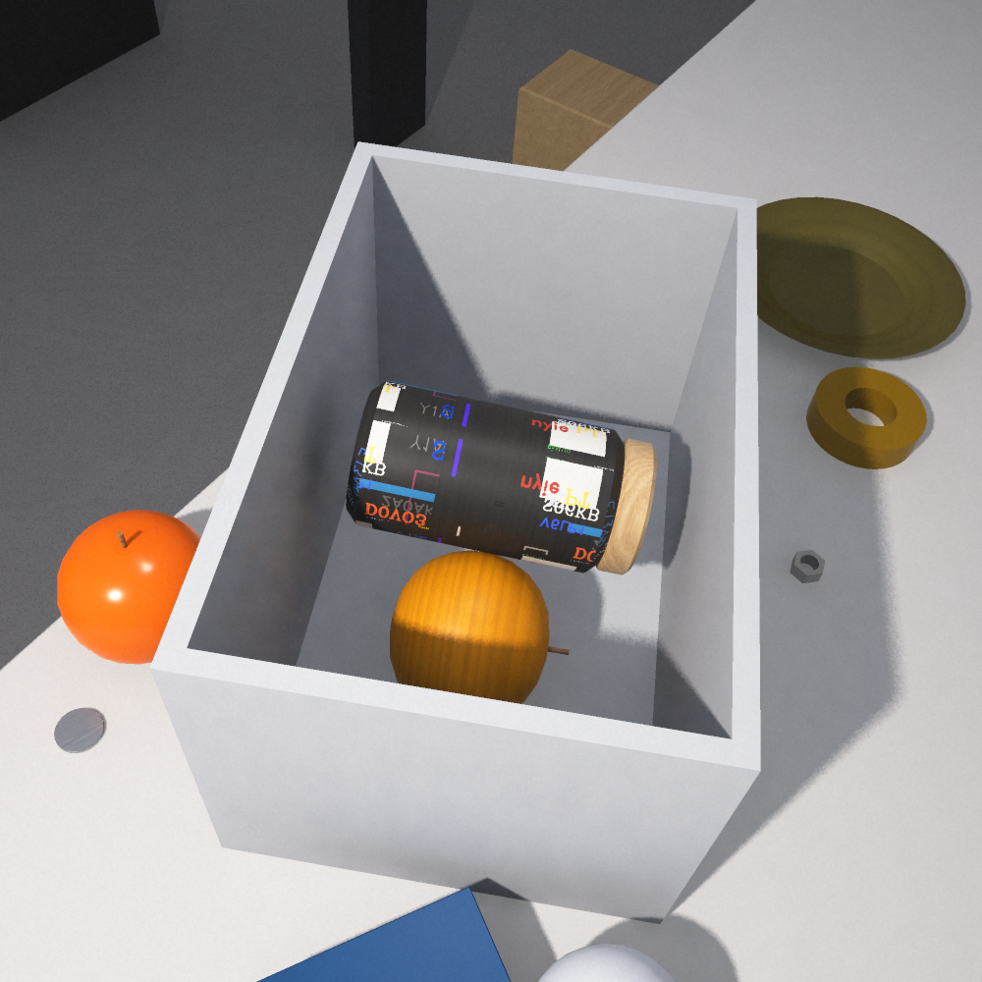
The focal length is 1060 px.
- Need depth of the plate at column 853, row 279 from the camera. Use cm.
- Its depth is about 74.4 centimeters.
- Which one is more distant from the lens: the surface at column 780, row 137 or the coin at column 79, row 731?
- The surface at column 780, row 137 is farther.
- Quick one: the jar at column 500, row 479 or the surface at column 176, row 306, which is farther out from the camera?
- The surface at column 176, row 306, I'd say.
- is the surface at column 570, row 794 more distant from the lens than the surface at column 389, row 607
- No
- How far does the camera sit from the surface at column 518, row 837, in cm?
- It's roughly 41.3 centimeters from the lens.
